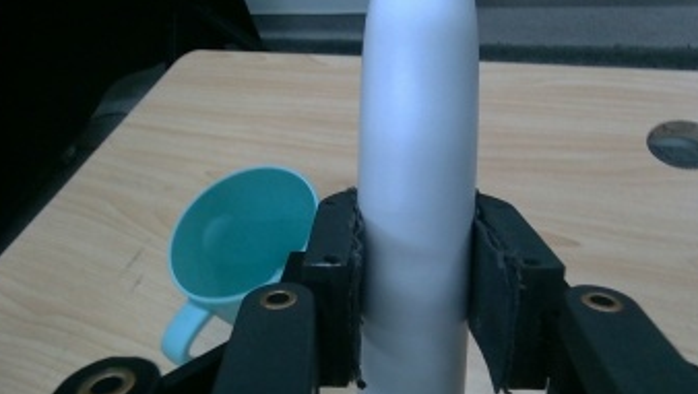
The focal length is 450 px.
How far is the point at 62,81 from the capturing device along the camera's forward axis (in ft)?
4.380

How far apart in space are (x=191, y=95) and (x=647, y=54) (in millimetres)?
1235

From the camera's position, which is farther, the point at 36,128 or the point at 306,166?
the point at 36,128

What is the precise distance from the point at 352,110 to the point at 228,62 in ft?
0.659

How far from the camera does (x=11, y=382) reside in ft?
1.134

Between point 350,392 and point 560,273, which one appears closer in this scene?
point 560,273

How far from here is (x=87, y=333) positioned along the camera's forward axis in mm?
355

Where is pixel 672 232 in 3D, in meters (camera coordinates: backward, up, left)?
(-0.278, -0.023, -0.210)

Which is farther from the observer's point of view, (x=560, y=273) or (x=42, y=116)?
(x=42, y=116)

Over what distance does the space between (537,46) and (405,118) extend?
1.416 metres

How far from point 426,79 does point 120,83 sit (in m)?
1.655

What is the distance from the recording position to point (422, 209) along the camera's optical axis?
8.5cm

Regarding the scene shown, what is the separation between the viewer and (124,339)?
1.123 feet

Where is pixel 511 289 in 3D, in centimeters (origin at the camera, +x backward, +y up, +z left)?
(-7.3, -1.5, -2.7)

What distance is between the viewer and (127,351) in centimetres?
33.5

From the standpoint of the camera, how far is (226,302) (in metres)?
0.213

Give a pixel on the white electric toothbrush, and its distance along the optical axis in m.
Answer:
(418, 159), 0.083 m

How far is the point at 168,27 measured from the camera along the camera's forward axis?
1.428 m
